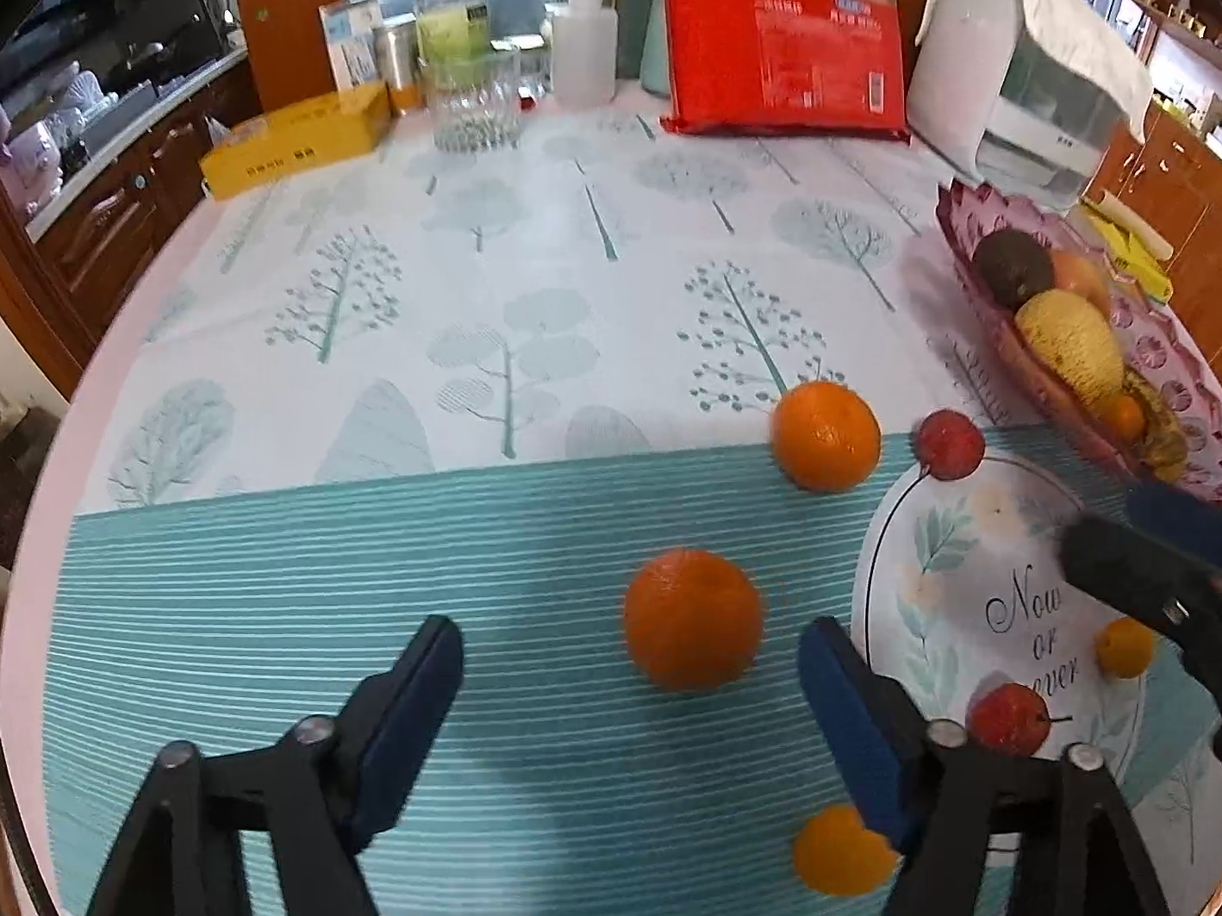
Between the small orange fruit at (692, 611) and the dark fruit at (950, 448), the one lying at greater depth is the dark fruit.
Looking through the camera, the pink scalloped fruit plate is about 26 centimeters away.
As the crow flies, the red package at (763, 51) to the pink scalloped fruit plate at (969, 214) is 22 centimeters.
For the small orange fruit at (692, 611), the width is 4 centimeters.
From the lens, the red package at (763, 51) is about 32 centimeters away.
